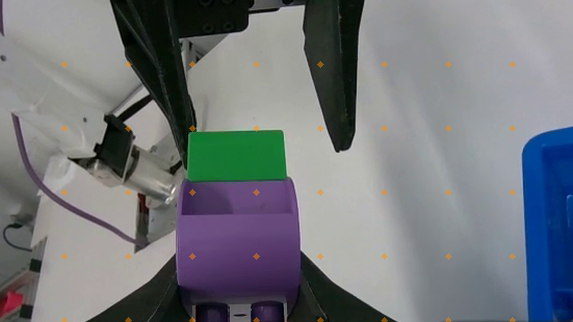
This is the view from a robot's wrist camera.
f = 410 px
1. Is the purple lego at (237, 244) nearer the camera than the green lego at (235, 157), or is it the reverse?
The purple lego
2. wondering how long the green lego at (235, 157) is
Approximately 1.2 in
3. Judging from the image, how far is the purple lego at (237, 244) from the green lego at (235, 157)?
Approximately 1.4 in
